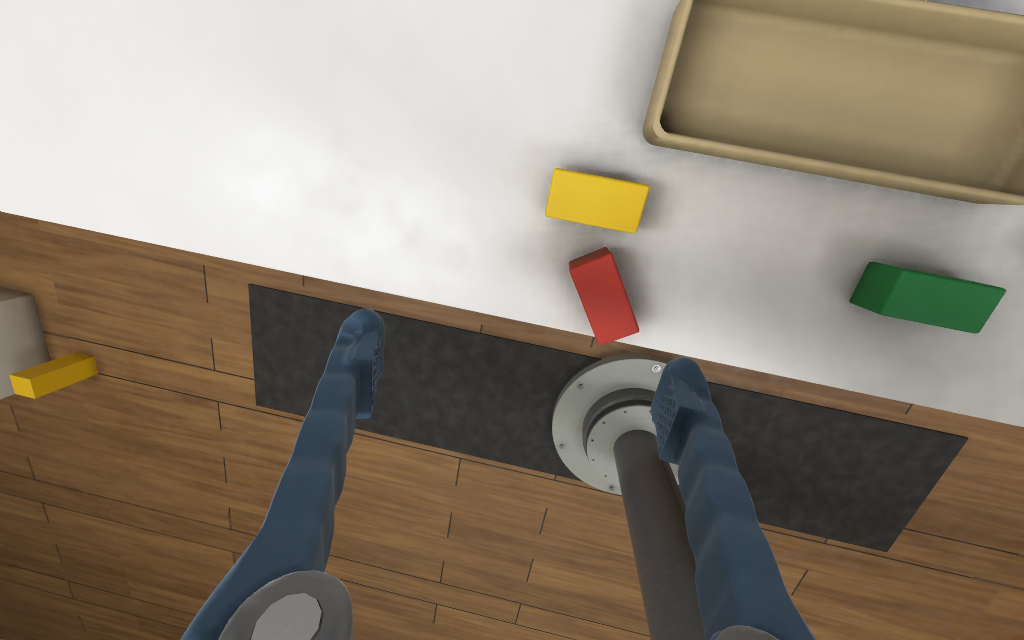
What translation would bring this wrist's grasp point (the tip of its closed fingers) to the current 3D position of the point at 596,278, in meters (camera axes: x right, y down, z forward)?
(0.052, -0.048, 0.078)

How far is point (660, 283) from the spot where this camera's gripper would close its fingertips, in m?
0.154

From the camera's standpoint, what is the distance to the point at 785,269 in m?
0.265

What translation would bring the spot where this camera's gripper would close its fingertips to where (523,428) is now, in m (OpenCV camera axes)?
(0.037, 0.372, 1.195)

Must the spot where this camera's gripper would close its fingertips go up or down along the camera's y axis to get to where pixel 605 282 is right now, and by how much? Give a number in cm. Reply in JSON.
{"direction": "up", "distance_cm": 4.5}

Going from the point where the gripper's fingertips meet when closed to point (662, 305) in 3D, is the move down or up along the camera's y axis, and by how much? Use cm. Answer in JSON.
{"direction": "up", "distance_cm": 3.1}

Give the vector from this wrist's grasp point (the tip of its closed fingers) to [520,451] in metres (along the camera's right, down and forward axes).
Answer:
(0.027, 0.467, 1.229)

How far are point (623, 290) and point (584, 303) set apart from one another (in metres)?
0.027

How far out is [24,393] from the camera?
53.33 inches

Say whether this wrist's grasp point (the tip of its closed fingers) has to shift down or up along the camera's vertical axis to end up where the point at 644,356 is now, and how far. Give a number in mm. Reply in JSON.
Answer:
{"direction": "down", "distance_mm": 97}

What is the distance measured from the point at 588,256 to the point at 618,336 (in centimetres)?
6.0

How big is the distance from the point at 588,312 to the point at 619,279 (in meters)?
0.030

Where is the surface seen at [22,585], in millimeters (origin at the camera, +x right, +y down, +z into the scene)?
(-2734, 1483, 2116)

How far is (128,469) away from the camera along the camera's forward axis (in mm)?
1707

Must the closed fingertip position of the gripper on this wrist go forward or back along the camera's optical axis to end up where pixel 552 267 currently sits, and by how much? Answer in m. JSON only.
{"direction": "forward", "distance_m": 0.109}

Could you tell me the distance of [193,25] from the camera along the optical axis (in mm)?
261

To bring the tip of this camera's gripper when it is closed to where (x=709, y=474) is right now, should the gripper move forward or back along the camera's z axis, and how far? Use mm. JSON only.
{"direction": "back", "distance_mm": 67}

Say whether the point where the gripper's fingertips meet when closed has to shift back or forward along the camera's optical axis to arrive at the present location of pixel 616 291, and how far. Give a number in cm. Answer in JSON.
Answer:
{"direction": "forward", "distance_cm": 7.9}

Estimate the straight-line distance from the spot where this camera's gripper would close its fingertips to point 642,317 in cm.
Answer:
14.9

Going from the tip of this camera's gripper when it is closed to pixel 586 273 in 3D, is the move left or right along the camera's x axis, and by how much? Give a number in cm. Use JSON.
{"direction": "right", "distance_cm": 4.5}
